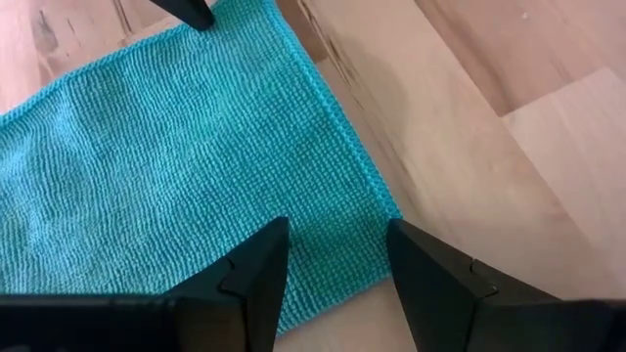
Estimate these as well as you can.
**Question:** What's the fingertip-to-target distance if the target is the teal cloth at pixel (188, 141)? Roughly is fine.
**Answer:** 72 millimeters

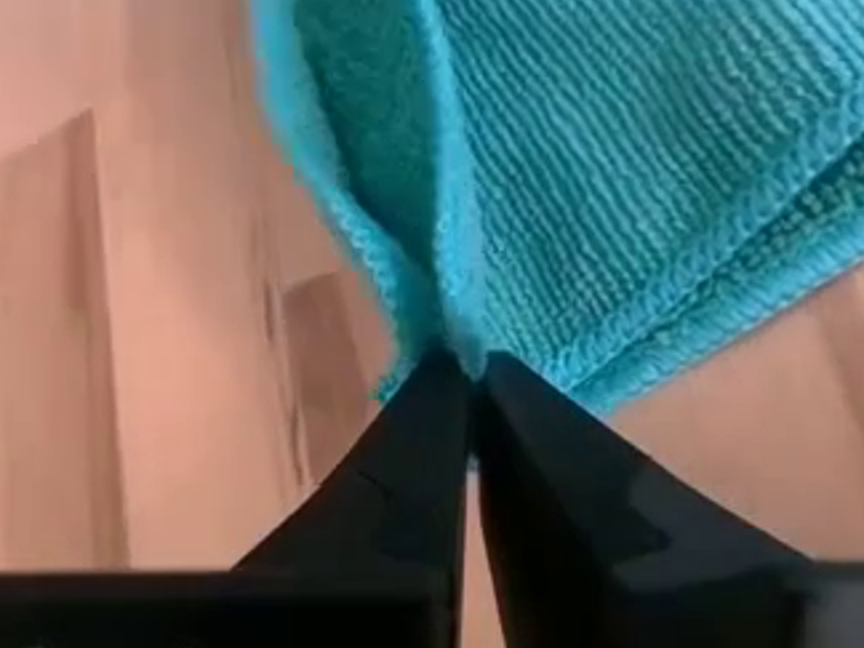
**Question:** What's the fingertip-to-target distance if the target is the teal cloth at pixel (689, 4)? Roughly is fine.
**Answer:** 65 millimeters

